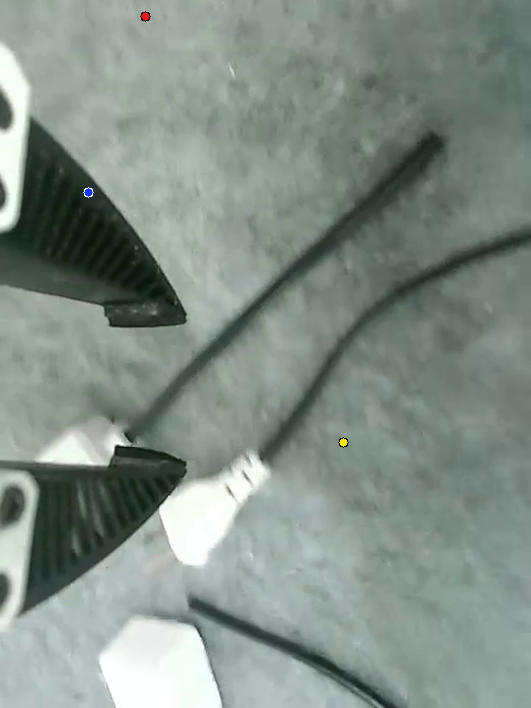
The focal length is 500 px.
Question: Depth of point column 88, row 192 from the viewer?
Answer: ~9.0 cm

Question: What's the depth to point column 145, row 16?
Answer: ~16.6 cm

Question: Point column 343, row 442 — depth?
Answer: ~17.9 cm

